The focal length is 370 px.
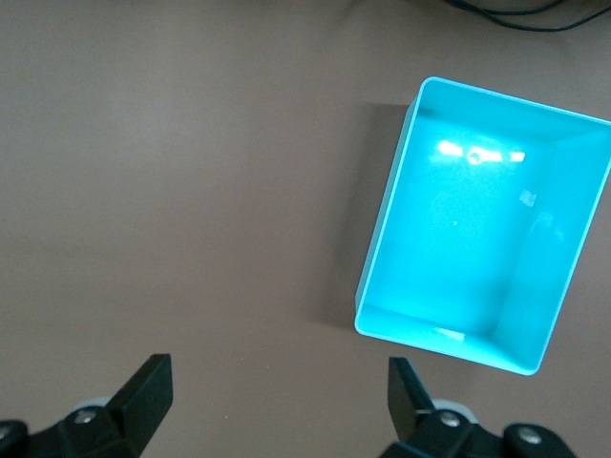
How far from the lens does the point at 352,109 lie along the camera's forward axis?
0.526 metres

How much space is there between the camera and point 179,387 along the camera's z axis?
0.583 metres

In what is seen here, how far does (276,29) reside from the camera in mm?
516

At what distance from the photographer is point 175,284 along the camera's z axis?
0.563 m

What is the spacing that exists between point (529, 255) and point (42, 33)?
76.6cm

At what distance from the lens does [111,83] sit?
531 millimetres

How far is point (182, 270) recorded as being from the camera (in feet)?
1.838

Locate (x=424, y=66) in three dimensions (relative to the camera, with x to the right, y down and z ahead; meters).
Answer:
(0.164, -0.231, 0.516)

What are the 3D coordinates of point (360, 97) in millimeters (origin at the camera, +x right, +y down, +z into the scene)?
(75, -189, 524)

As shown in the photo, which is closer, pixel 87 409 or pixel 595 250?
pixel 87 409

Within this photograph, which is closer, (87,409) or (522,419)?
(87,409)

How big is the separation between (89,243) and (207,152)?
23.1cm

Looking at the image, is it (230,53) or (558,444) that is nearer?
(558,444)

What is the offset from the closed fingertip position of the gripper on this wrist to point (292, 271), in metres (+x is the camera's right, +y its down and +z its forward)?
(-0.012, 0.002, 0.392)

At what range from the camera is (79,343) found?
22.78 inches

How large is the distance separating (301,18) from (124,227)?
0.398 metres

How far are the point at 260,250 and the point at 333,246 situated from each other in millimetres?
110

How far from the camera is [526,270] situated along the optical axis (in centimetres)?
52.3

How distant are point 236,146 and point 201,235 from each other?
0.463 ft

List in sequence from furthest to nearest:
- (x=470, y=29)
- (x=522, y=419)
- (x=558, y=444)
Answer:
(x=522, y=419), (x=470, y=29), (x=558, y=444)

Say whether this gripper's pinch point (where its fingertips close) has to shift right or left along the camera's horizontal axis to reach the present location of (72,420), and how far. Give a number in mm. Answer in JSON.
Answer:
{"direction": "left", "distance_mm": 55}

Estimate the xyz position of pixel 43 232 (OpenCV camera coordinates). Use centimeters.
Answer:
(-40.4, 0.3, 55.9)

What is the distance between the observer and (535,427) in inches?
3.80

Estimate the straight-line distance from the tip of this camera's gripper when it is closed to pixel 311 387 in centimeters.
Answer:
45.4

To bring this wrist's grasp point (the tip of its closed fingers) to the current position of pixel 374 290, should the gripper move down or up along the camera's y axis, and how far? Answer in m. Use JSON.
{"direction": "down", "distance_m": 0.030}

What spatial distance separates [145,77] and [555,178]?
598 millimetres

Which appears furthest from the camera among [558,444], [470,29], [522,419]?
[522,419]
